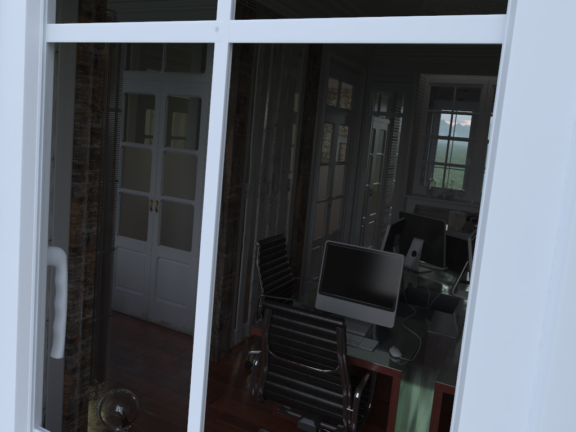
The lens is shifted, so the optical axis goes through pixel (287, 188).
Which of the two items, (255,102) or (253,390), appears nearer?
(253,390)

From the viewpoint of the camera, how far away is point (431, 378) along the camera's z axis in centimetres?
301

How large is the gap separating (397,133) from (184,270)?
4.62 meters

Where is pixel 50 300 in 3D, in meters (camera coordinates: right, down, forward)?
(-1.23, 0.58, 2.57)

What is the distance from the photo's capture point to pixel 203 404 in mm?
557

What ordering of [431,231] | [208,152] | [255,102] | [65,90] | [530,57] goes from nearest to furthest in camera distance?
[530,57] → [208,152] → [65,90] → [255,102] → [431,231]

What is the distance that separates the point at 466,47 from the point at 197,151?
3.30m

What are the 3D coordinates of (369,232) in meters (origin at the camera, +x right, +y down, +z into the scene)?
(1.21, 0.65, 7.37)

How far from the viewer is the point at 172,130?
4.32 metres

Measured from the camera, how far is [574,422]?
0.35 metres

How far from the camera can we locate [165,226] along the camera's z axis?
4425 mm

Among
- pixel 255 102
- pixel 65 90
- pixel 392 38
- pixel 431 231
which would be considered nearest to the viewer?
pixel 392 38

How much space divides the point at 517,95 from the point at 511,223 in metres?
0.10

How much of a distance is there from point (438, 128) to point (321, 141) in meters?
1.87

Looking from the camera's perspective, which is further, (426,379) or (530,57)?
(426,379)

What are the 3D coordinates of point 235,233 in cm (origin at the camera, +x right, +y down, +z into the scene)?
(-41, 35, 391)

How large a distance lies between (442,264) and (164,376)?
2.43 meters

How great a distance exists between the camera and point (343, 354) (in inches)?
90.9

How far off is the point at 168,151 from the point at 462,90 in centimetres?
367

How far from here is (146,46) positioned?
4.40 meters

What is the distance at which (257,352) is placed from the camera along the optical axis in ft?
12.6

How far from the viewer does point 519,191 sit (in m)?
0.37
